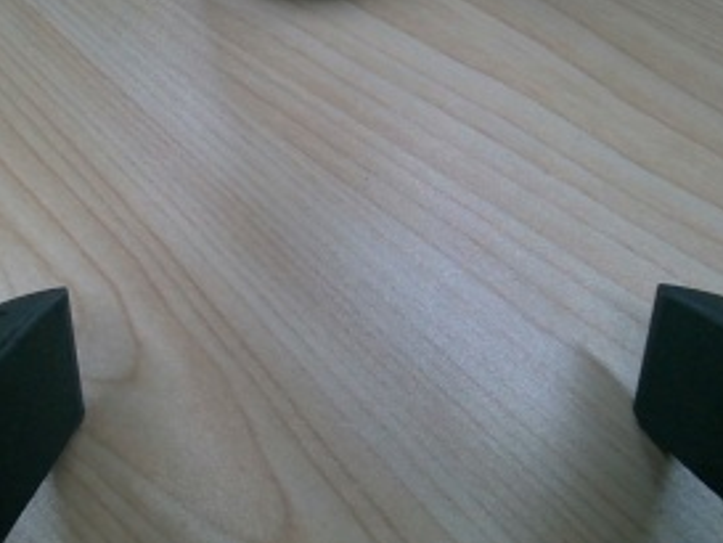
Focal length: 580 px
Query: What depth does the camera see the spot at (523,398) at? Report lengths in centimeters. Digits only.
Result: 13.2
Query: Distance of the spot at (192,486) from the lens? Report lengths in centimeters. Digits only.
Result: 11.7
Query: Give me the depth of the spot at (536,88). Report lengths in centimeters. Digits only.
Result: 17.3
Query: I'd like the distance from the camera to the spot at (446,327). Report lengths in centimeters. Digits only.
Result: 13.7
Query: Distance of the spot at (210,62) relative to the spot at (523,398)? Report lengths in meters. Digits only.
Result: 0.126
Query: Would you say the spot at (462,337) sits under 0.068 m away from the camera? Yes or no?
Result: No.
